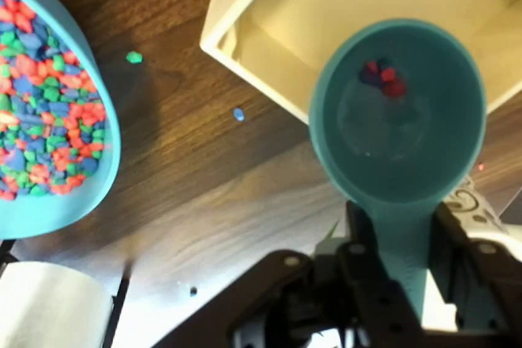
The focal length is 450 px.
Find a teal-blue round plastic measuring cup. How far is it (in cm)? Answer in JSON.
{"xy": [385, 144], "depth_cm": 17.2}
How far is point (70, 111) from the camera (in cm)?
22.9
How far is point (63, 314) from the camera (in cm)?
33.2
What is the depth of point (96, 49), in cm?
25.6
